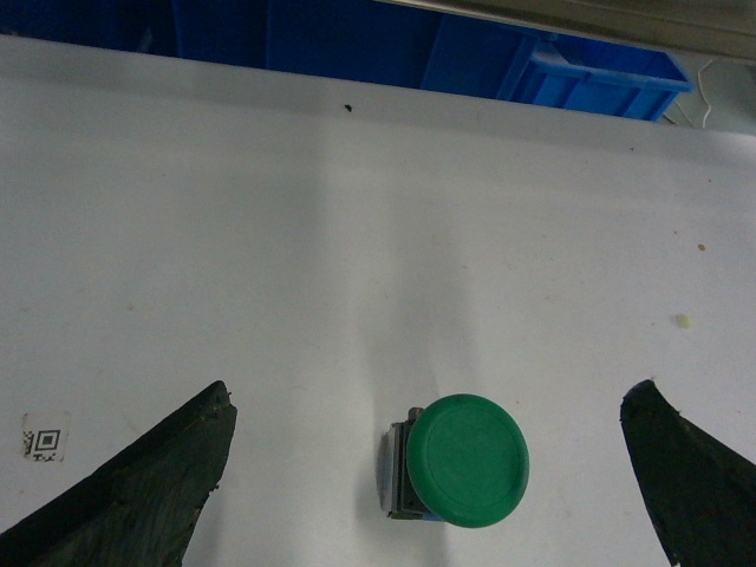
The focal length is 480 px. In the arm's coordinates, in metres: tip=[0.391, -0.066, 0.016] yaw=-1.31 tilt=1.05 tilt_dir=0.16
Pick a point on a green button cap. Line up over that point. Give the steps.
Green button cap: at (473, 458)
Spot straight below the gripper: (362, 480)
Gap right in the picture ≈ 0.024 m
Gap up in the picture ≈ -0.003 m
Picture right, in the arm's axes = (cos(yaw), sin(yaw)) = (cos(-1.31), sin(-1.31)) = (0.258, -0.966)
Picture up, in the arm's axes = (-sin(yaw), cos(yaw)) = (0.966, 0.258)
Move = gap right * picture right + gap up * picture up = 0.024 * (0.258, -0.966) + (-0.003) * (0.966, 0.258) = (0.003, -0.024) m
Target = tip + move = (0.391, -0.066) + (0.003, -0.024) = (0.394, -0.090) m
Length of the move = sqrt(0.003^2 + (-0.024)^2) = 0.024 m
Lined up already (within 0.02 m)? 0.024 >= 0.02, so no
